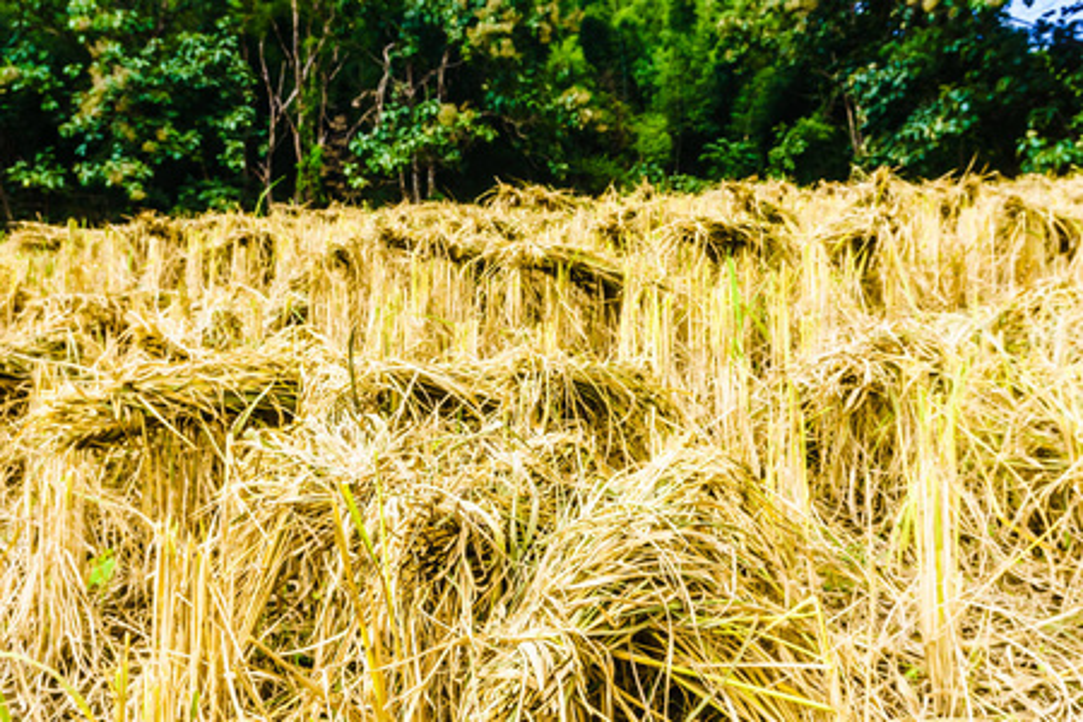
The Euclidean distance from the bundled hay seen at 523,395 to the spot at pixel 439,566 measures 0.59 m.
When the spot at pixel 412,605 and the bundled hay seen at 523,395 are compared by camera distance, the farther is the bundled hay seen at 523,395.
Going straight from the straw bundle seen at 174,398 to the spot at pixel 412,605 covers 0.71 m.
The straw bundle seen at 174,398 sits 1.82 m from the camera.
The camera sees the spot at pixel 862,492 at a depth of 2.27 m.
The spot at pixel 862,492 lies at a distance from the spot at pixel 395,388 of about 1.22 m.
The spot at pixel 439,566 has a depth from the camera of 1.55 m.
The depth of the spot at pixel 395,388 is 1.92 m.
